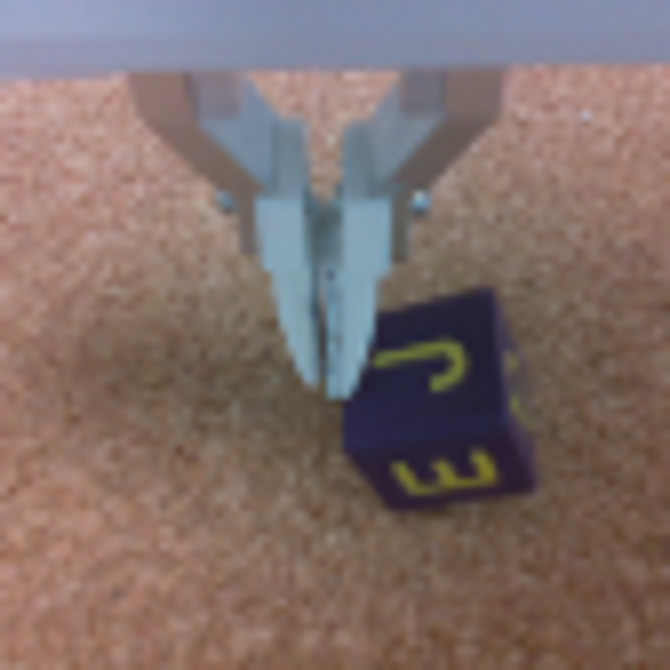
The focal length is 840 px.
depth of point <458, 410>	16.6 cm
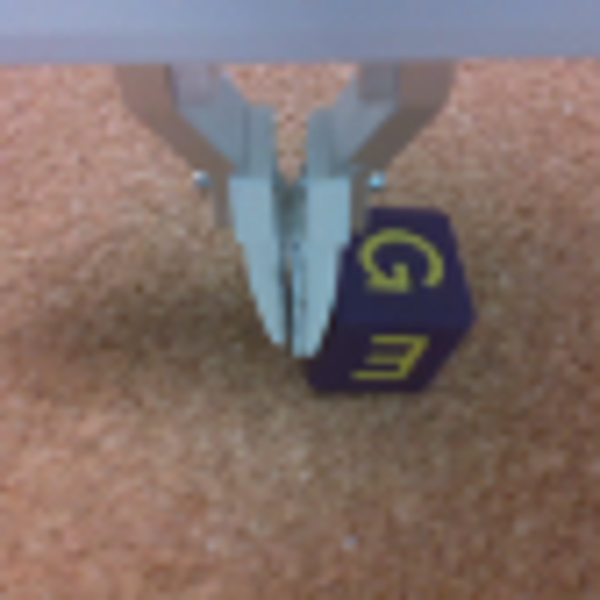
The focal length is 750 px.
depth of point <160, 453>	18.7 cm
